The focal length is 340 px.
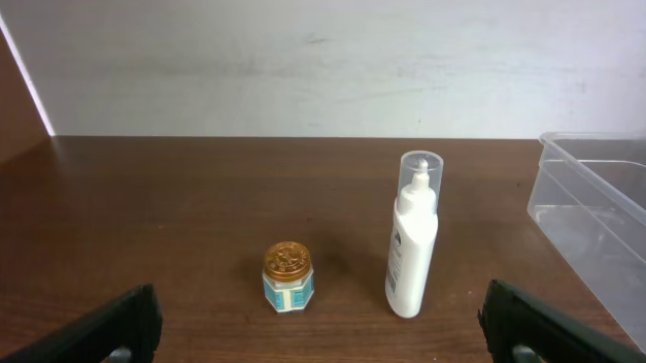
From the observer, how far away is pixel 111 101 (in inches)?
24.42

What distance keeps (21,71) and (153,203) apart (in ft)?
1.373

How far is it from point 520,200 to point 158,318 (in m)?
0.463

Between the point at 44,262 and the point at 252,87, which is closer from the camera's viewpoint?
the point at 44,262

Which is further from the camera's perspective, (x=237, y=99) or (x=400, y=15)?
(x=237, y=99)

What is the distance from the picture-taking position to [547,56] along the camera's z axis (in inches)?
21.39

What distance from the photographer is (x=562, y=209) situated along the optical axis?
35.2cm

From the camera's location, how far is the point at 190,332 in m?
0.277

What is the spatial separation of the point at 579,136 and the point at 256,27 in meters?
0.478

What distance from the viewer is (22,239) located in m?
0.386

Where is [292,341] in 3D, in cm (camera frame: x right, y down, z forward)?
(-2.5, 12.9, 26.9)

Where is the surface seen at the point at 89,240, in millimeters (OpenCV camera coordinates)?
(-269, 68, 382)

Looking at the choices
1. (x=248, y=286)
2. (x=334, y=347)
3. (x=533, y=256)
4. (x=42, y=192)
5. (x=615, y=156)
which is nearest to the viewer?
(x=334, y=347)

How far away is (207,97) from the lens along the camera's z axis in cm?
60.7

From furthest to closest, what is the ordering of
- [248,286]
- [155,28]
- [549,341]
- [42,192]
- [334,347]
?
[155,28], [42,192], [248,286], [334,347], [549,341]

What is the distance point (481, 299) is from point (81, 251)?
41.6 centimetres

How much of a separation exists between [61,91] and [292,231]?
21.63 inches

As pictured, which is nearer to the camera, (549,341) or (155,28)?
(549,341)

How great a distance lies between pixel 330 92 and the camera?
0.592m

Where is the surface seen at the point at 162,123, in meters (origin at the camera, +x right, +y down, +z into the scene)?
(-0.307, -0.111, 0.638)

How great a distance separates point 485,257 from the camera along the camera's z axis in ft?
1.149

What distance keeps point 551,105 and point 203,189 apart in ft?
1.978

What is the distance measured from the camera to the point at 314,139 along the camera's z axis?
626 mm
